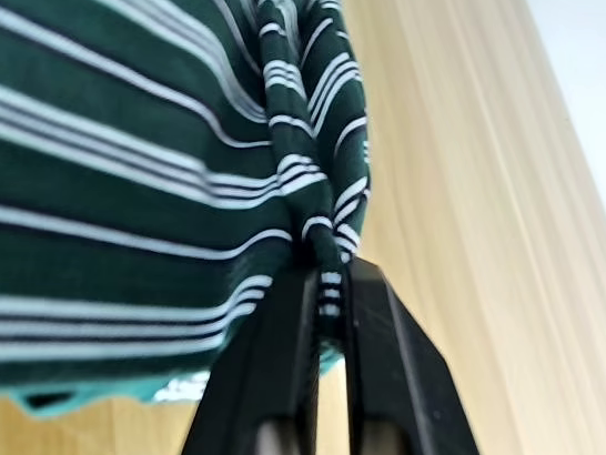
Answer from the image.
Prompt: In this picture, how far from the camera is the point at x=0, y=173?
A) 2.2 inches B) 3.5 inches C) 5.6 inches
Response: B

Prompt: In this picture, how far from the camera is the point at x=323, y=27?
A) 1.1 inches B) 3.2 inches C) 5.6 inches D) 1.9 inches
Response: C

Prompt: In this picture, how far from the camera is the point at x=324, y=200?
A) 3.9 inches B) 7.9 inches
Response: A

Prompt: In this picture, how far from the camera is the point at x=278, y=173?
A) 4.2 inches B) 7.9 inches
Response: A

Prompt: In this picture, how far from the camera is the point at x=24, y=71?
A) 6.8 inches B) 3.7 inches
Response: B

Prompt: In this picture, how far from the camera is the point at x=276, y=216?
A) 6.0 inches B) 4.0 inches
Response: B

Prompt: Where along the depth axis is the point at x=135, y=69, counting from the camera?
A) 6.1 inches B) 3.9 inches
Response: B

